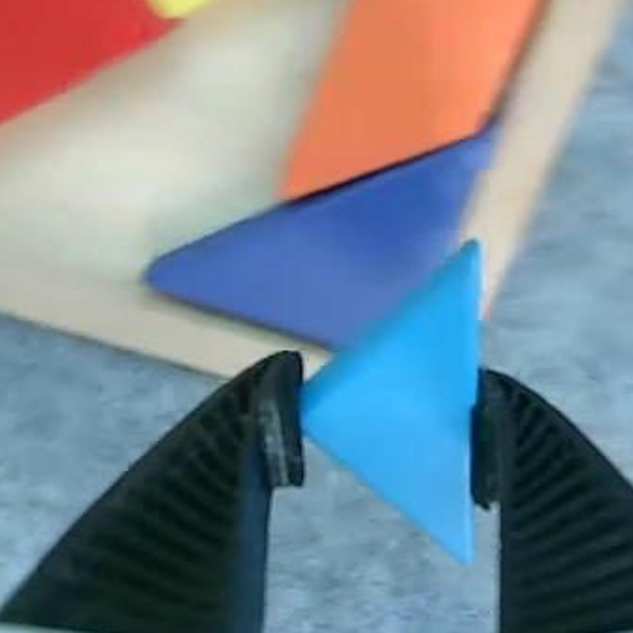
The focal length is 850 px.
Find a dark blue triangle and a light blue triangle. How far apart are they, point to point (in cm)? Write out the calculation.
Dark blue triangle: at (334, 259), depth: about 14.4 cm
Light blue triangle: at (404, 407), depth: about 11.5 cm
Difference in the image plane: about 2.3 cm
Depth difference = 14.4 - 11.5 = 2.9 cm
Distance = sqrt(difference in the image plane^2 + depth difference^2) = sqrt(2.3^2 + 2.9^2) = 3.7 cm
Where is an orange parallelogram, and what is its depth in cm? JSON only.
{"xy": [449, 14], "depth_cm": 12.4}
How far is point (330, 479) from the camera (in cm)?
17.7
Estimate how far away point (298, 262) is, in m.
0.14
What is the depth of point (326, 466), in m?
0.18
